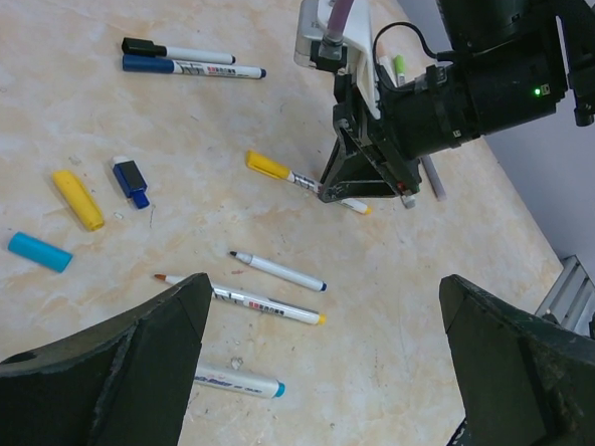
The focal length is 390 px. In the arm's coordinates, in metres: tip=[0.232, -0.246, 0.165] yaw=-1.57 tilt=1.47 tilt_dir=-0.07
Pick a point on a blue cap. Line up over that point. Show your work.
Blue cap: at (22, 244)
Spot straight below the gripper: (200, 368)
Error right in the picture: about -0.117 m
Error up in the picture: about 0.049 m
Picture right, in the arm's axes = (cos(yaw), sin(yaw)) = (cos(-1.57), sin(-1.57)) = (0.001, -1.000)
Picture up, in the arm's axes = (-sin(yaw), cos(yaw)) = (1.000, 0.001)
Move = error right * picture right + error up * picture up = -0.117 * (0.001, -1.000) + 0.049 * (1.000, 0.001) = (0.049, 0.117) m
New position = tip + move = (0.232, -0.246) + (0.049, 0.117) = (0.281, -0.129) m
Distance to move = sqrt(0.049^2 + 0.117^2) = 0.127 m
Lined up before moving (within 0.02 m)? 0.127 >= 0.02, so no
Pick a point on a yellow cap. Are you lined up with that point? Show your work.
Yellow cap: at (71, 188)
Spot straight below the gripper: (200, 368)
Error right in the picture: about -0.106 m
Error up in the picture: about 0.092 m
Picture right, in the arm's axes = (cos(yaw), sin(yaw)) = (cos(-1.57), sin(-1.57)) = (0.001, -1.000)
Picture up, in the arm's axes = (-sin(yaw), cos(yaw)) = (1.000, 0.001)
Move = error right * picture right + error up * picture up = -0.106 * (0.001, -1.000) + 0.092 * (1.000, 0.001) = (0.092, 0.106) m
New position = tip + move = (0.232, -0.246) + (0.092, 0.106) = (0.324, -0.140) m
Distance to move = sqrt(0.092^2 + 0.106^2) = 0.140 m
Lined up (within 0.02 m)? 0.140 >= 0.02, so no
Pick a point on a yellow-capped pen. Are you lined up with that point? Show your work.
Yellow-capped pen: at (259, 163)
Spot straight below the gripper: (200, 368)
Error right in the picture: about 0.016 m
Error up in the picture: about 0.178 m
Picture right, in the arm's axes = (cos(yaw), sin(yaw)) = (cos(-1.57), sin(-1.57)) = (0.001, -1.000)
Picture up, in the arm's axes = (-sin(yaw), cos(yaw)) = (1.000, 0.001)
Move = error right * picture right + error up * picture up = 0.016 * (0.001, -1.000) + 0.178 * (1.000, 0.001) = (0.178, -0.016) m
New position = tip + move = (0.232, -0.246) + (0.178, -0.016) = (0.410, -0.262) m
Distance to move = sqrt(0.178^2 + (-0.016)^2) = 0.179 m
Lined up (within 0.02 m)? 0.179 >= 0.02, so no
